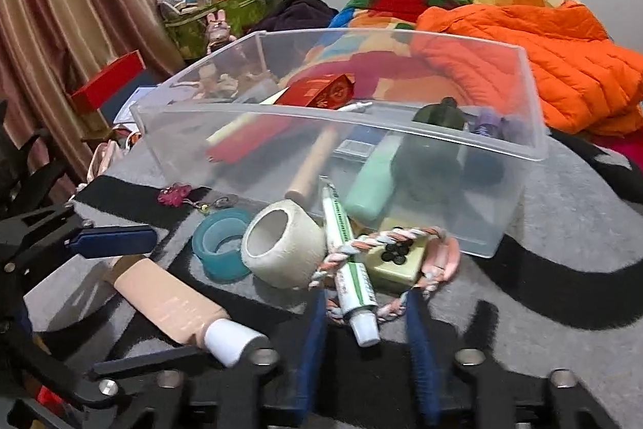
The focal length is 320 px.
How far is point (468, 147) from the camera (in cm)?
11.5
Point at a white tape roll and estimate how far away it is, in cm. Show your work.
Location: (282, 245)
Endpoints: (263, 279), (304, 212)
Size in pixels = √((304 - 263)² + (279 - 212)²) = 79 px
Actual size ≈ 3.6 cm
Depth = focal length · actual size / size in pixels = 320 · 3.6 / 79 = 14.6 cm
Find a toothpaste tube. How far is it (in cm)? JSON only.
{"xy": [356, 294], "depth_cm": 12.5}
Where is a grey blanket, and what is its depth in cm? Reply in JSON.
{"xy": [586, 282], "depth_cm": 14.2}
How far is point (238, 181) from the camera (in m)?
0.195
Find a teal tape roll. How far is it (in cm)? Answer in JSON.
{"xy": [225, 224], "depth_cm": 17.4}
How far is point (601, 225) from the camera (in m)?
0.162
